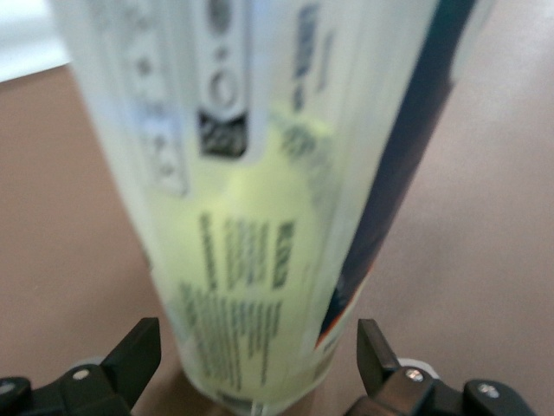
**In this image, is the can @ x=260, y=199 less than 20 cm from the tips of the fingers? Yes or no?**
yes

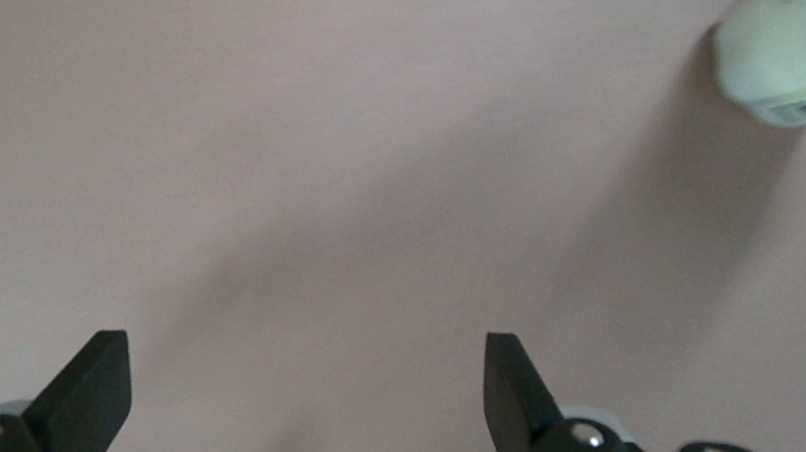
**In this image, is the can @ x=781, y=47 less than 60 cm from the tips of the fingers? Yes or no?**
yes

